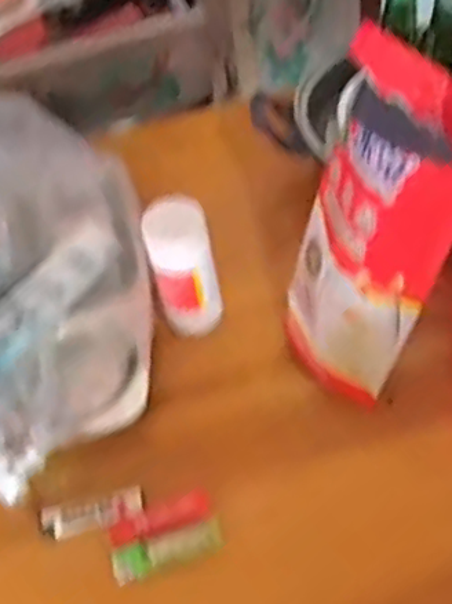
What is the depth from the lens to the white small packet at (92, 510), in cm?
57.4
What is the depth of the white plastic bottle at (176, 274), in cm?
65.0
